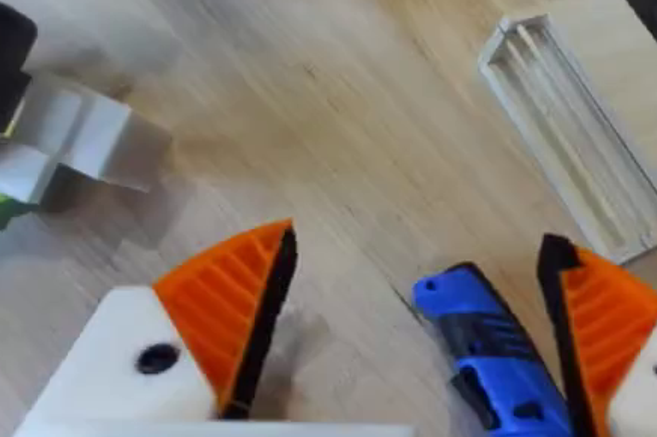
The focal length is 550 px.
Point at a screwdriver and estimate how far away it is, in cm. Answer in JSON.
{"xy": [504, 381], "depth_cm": 29.5}
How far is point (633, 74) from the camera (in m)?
0.389
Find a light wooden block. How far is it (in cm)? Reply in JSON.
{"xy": [614, 118], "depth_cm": 37.3}
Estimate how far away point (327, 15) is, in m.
0.405
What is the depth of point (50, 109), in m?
0.236
